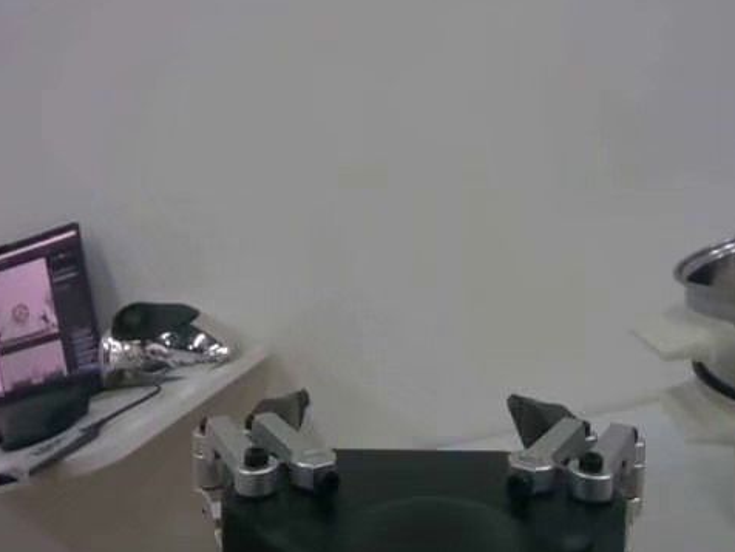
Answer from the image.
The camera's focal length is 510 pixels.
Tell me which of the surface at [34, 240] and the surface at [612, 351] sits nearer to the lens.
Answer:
surface at [612, 351]
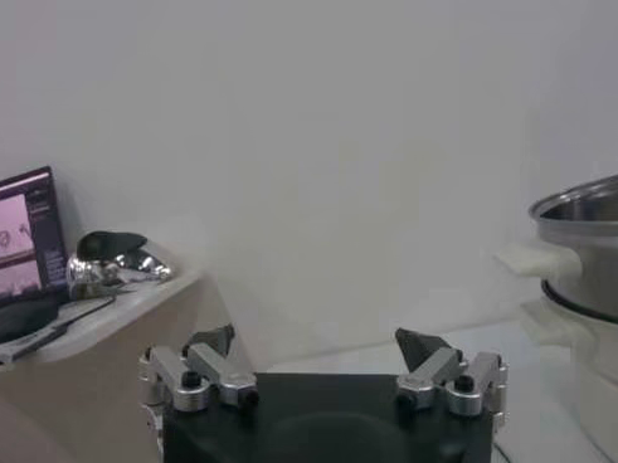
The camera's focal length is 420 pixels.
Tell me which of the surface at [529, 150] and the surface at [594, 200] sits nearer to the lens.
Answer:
surface at [594, 200]
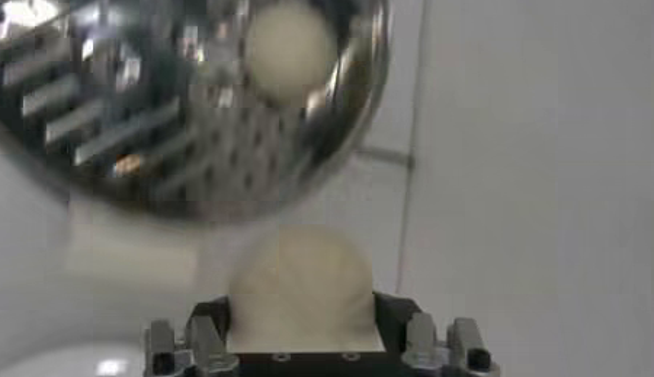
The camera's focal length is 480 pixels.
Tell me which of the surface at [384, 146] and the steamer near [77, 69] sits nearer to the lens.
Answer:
steamer near [77, 69]
